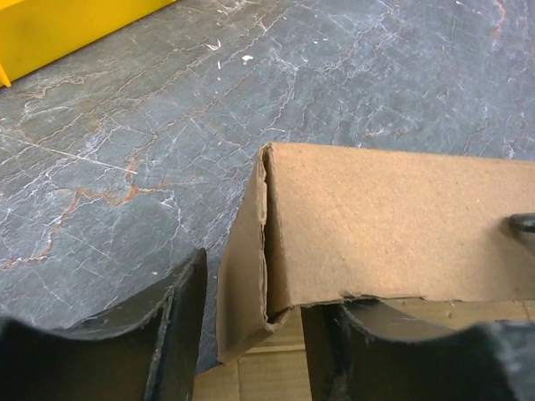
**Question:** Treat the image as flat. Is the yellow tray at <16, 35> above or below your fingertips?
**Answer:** The yellow tray at <16, 35> appears above the fingertips in the image.

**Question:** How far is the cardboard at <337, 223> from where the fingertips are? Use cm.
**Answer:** The cardboard at <337, 223> is 6.0 centimetres away.

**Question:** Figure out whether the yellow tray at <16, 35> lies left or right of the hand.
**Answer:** For the yellow tray at <16, 35>, it's left.

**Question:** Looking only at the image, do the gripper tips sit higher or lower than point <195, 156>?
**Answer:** The gripper tips are lower in the image.

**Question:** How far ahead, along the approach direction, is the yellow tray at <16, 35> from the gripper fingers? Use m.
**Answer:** 0.099 metres.

